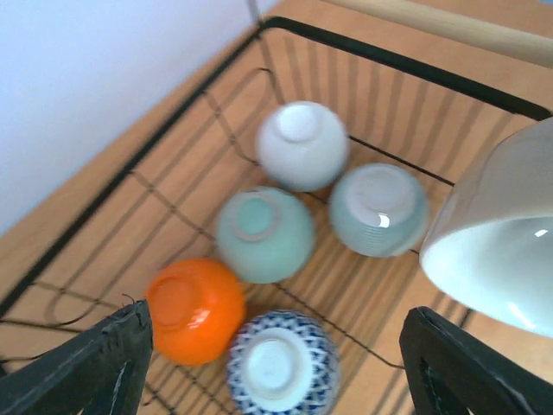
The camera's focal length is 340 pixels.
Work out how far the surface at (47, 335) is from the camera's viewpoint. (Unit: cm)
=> 42.6 centimeters.
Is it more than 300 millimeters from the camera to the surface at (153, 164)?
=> yes
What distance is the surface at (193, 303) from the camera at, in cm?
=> That's 33.1 centimeters.
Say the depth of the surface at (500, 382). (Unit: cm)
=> The depth is 6.0 centimeters.
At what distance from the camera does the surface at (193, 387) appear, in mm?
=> 373 millimeters or so.
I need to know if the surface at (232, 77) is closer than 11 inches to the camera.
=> no
